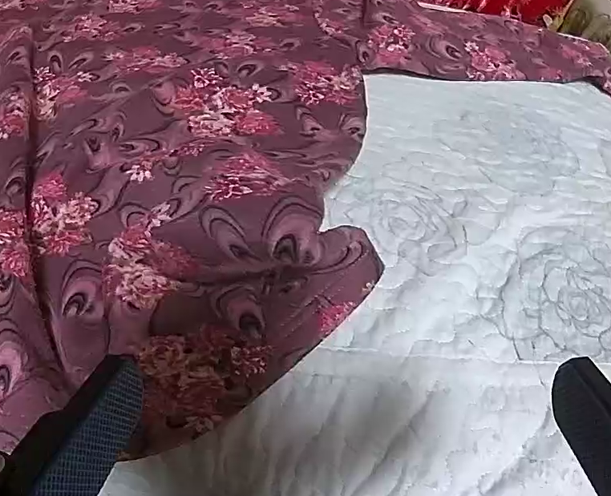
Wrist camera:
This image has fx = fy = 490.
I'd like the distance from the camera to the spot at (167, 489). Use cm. 23.2 centimetres
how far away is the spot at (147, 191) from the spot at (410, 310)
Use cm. 15.9 centimetres
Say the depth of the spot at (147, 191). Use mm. 267 millimetres
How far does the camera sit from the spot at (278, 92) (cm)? 35.9 centimetres
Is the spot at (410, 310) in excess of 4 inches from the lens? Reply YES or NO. YES
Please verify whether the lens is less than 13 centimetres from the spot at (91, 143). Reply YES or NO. NO
